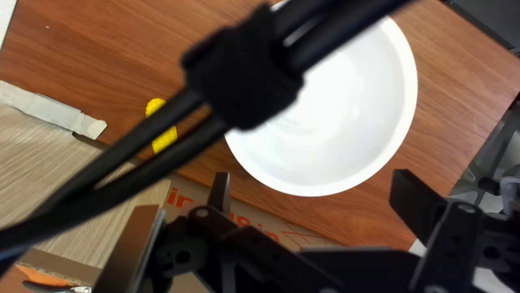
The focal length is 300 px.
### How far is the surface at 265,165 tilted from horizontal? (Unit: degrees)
66

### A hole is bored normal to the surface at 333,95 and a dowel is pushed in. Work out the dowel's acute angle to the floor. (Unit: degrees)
80

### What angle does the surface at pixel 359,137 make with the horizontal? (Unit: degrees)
59

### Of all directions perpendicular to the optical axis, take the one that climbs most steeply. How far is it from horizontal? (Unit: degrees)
18

